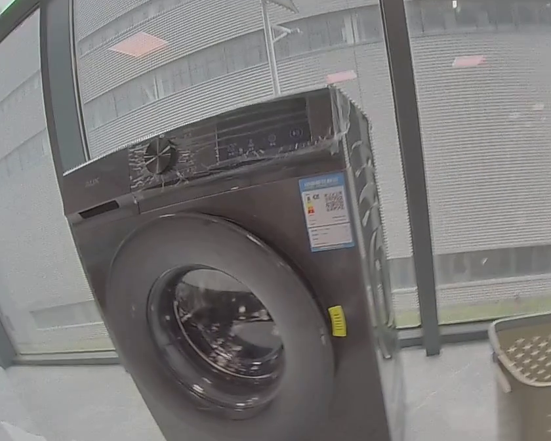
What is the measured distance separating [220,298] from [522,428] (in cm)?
62.4

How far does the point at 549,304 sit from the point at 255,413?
120.1 centimetres

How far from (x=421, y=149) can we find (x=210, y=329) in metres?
0.802

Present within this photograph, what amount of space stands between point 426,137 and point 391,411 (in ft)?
2.889

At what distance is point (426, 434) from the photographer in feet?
2.388

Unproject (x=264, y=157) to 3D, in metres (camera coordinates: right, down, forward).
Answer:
(-0.017, -0.091, 0.513)

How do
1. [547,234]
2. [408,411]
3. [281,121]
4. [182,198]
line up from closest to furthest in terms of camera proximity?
[281,121] < [182,198] < [408,411] < [547,234]

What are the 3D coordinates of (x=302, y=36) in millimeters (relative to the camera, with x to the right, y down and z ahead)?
(65, -673, 1223)

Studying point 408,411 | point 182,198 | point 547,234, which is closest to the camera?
point 182,198

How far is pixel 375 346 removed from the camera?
1.673ft

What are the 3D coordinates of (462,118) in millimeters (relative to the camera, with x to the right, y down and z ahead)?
(595, -370, 1031)

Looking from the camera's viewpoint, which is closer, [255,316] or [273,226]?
[273,226]

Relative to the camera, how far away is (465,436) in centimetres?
66.7

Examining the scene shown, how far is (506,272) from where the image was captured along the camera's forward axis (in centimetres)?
106.9

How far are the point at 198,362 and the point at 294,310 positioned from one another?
0.967 ft

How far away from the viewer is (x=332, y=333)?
1.758 feet

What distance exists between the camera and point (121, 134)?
1556 mm

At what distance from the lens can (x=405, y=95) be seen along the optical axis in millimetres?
999

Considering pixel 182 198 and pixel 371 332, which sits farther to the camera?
pixel 182 198

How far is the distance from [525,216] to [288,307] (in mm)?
993

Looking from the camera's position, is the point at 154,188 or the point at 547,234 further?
the point at 547,234

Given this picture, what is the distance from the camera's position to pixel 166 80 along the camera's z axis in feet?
4.686

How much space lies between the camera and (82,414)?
1.335m
